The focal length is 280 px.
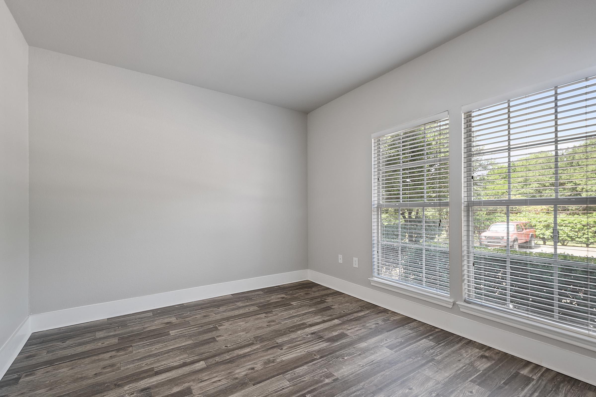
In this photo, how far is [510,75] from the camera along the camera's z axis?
86.0 inches

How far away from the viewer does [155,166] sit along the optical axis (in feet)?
10.8

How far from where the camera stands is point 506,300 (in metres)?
2.20

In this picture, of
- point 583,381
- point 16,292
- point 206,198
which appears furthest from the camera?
point 206,198

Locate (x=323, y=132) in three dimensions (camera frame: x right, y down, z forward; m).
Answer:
(0.38, -1.01, 4.25)

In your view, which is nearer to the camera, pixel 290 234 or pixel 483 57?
pixel 483 57

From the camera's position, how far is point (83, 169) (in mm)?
2910

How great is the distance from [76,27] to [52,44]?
1.62 feet

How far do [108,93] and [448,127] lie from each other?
11.5 feet

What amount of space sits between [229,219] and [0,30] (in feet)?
8.65

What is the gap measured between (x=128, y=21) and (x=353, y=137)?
8.60ft

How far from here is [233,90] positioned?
12.1ft

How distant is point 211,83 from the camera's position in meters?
3.50

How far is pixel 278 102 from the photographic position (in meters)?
4.14

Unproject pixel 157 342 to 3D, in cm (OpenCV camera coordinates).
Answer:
(-121, 124, 243)

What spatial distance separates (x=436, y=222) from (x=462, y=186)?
16.6 inches

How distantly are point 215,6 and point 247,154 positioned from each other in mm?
2021

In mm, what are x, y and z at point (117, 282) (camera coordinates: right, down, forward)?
(-1954, 915, 3031)

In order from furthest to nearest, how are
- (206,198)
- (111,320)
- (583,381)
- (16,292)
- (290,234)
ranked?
(290,234)
(206,198)
(111,320)
(16,292)
(583,381)

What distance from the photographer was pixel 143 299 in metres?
3.15

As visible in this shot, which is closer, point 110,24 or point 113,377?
point 113,377

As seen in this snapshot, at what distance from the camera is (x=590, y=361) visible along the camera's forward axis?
179cm

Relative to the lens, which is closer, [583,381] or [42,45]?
[583,381]
